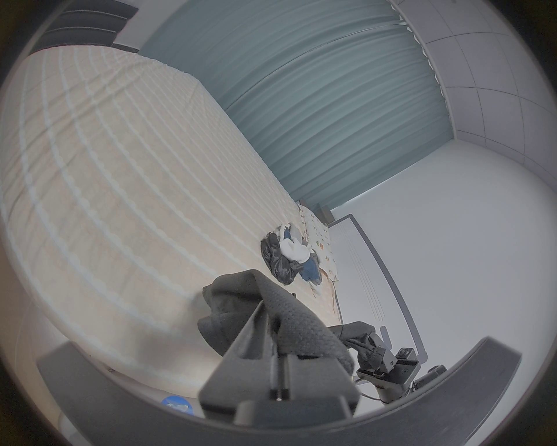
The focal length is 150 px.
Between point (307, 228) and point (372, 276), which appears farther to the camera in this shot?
point (307, 228)

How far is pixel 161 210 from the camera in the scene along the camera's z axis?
28.2cm

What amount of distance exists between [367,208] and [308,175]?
0.776 metres

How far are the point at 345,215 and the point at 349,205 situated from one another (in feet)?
0.645

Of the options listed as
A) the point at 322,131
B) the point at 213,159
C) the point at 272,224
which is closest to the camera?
the point at 213,159

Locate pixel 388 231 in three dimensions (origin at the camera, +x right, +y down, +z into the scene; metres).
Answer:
(0.981, 0.081, 1.151)

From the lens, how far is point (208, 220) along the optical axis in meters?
0.403

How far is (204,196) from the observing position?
0.431 metres

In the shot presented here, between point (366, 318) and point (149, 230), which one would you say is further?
point (366, 318)

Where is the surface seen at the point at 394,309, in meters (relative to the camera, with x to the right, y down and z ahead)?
(0.724, 0.540, 0.710)

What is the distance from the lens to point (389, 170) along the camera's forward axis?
158.5cm

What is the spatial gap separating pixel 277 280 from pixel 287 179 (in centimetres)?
140.3

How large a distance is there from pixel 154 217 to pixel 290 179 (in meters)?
1.615

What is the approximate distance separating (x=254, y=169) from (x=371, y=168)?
148.4cm

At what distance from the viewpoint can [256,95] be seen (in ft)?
4.058

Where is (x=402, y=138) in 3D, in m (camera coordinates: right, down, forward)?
(1.502, -1.016, 1.344)

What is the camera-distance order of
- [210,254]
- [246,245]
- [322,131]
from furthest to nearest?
[322,131] > [246,245] > [210,254]

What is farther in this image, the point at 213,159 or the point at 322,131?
the point at 322,131

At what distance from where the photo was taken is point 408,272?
2.655ft

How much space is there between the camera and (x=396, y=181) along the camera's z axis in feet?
4.908

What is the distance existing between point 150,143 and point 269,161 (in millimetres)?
1421

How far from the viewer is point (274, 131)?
4.726ft

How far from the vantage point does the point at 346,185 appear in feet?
5.741
